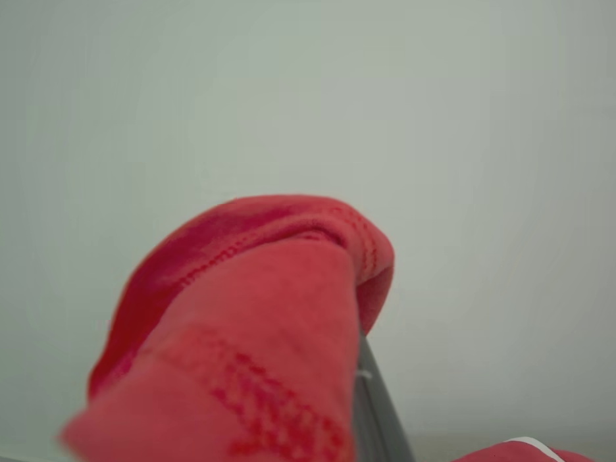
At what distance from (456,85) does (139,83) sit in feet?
1.705

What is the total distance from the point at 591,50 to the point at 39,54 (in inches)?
35.93

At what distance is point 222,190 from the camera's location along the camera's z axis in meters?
0.570

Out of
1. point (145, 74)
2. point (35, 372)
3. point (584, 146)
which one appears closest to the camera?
point (584, 146)

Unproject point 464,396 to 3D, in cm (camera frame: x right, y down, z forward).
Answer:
(28.3, 30.0, 54.7)

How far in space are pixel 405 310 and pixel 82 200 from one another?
619 millimetres

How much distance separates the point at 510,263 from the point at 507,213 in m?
0.083

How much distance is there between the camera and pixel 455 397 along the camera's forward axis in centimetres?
54.9

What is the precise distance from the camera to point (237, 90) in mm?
549

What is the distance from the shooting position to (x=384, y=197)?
0.533 meters

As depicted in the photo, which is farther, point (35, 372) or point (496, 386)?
point (35, 372)

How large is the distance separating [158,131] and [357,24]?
370 mm

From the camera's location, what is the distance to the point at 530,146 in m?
0.494

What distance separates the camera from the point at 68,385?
0.651 metres

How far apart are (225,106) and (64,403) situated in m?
0.693

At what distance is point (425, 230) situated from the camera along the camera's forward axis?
52.9cm

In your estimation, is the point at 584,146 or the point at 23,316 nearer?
the point at 584,146

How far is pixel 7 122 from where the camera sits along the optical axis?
612 millimetres

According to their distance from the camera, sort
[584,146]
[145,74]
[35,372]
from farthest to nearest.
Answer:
[35,372] → [145,74] → [584,146]

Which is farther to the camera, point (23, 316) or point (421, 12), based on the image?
point (23, 316)

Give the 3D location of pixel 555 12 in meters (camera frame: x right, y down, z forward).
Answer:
(0.368, -0.327, 0.471)

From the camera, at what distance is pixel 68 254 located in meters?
0.620

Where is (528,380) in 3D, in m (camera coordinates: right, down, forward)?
(0.390, 0.265, 0.528)
